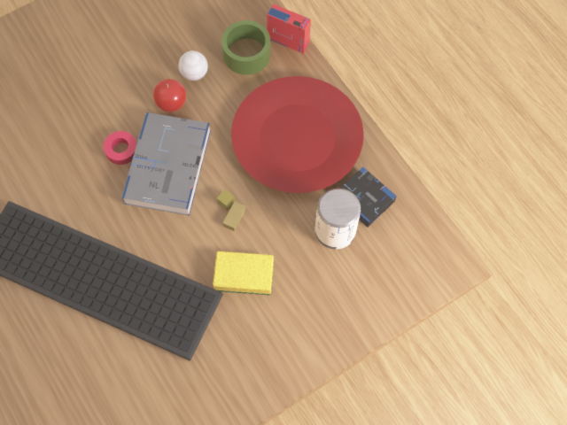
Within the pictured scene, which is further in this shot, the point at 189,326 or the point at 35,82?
the point at 35,82

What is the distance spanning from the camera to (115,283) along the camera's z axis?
1503 millimetres

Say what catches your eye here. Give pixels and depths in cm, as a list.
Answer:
- can (337,218): 145.0 cm

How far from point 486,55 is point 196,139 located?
1.203 metres

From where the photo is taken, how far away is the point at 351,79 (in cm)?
244.8

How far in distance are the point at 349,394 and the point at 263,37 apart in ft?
2.989

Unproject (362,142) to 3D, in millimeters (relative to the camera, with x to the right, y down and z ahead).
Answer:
(149, -131, 1607)

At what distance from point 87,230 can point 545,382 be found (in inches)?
47.46

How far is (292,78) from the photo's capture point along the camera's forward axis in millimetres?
1662

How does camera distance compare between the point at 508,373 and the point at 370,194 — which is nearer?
the point at 370,194

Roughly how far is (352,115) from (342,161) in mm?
98

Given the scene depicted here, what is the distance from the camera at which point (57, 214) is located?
1.570 metres

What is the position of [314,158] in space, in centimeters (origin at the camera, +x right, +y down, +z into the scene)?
(5.9, -10.3, 161.4)

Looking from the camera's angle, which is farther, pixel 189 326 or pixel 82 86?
pixel 82 86

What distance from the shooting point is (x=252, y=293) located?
1508 millimetres

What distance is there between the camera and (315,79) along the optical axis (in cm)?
166.1

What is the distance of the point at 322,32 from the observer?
251.0cm

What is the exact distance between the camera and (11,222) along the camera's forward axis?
1.545 m
